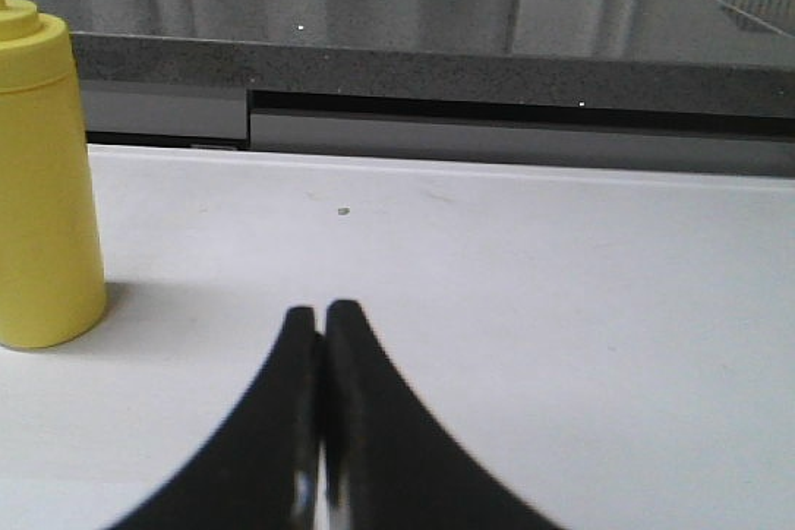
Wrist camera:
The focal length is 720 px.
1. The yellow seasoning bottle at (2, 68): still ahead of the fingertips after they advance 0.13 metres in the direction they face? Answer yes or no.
Yes
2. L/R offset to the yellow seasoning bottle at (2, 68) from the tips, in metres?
Left: 0.139 metres
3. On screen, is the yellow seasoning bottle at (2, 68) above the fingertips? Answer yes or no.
Yes
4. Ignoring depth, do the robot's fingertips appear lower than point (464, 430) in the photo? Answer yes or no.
No
